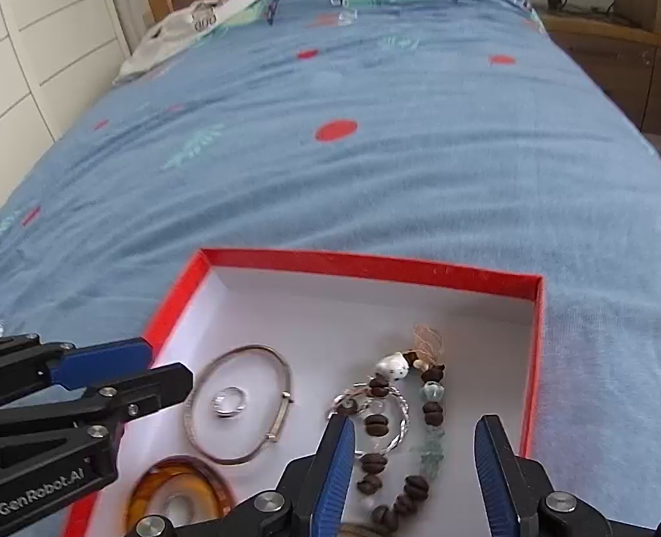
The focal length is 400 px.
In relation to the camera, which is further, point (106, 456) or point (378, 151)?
point (378, 151)

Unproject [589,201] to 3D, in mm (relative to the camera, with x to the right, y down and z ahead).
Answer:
(179, -54, 241)

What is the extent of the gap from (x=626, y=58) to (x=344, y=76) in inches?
45.72

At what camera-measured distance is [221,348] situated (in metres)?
0.237

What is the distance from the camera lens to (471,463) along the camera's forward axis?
0.147m

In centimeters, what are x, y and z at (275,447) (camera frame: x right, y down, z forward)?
(-3.0, 8.6, 18.3)

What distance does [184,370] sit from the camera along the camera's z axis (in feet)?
0.556

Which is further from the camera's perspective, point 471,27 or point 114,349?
point 471,27

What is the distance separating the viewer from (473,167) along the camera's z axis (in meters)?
0.293

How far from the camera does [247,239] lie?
1.000 feet

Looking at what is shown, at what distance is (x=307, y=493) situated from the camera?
7.6 cm

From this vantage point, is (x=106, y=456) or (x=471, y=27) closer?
(x=106, y=456)

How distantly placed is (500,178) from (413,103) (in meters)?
0.186

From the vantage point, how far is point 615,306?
0.178 meters

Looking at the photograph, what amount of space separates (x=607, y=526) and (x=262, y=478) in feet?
0.520

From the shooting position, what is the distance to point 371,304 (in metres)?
0.219

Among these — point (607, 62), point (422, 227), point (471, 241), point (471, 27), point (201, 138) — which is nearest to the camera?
point (471, 241)

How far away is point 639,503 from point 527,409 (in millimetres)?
72

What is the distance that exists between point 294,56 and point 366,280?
25.45 inches

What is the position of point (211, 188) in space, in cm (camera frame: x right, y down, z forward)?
(-11.8, -8.0, 38.0)

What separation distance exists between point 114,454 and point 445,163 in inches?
11.45

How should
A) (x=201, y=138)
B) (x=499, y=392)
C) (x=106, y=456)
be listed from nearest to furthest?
1. (x=106, y=456)
2. (x=499, y=392)
3. (x=201, y=138)

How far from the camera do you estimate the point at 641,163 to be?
10.88 inches
